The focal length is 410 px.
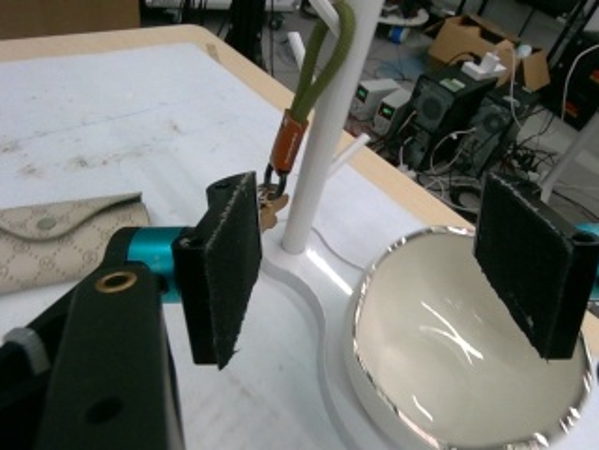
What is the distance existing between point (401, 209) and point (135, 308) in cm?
37.0

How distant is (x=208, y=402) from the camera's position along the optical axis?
25.0 centimetres

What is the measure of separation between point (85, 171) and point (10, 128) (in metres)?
0.09

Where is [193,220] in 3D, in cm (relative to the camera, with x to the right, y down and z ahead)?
(-8.7, -0.4, 35.0)

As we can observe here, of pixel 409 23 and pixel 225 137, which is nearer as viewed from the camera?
pixel 225 137

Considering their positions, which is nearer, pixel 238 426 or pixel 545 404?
pixel 545 404

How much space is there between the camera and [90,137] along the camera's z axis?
401 millimetres

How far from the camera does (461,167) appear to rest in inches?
67.72

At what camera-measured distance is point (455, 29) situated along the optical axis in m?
2.36

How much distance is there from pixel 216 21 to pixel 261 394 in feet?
7.52

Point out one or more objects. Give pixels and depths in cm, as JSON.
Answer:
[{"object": "white stand", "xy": [324, 141], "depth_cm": 25.8}, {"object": "round dish", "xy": [463, 345], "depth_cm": 27.9}]

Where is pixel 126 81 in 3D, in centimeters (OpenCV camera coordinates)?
(-19.5, -16.3, 48.0)

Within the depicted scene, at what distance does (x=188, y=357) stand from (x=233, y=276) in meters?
0.20

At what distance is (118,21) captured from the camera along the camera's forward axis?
4.610 feet

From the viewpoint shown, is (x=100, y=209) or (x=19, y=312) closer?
(x=19, y=312)

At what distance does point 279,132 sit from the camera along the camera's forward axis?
0.24m

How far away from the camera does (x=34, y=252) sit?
273mm

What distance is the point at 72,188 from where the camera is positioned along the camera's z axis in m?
0.35
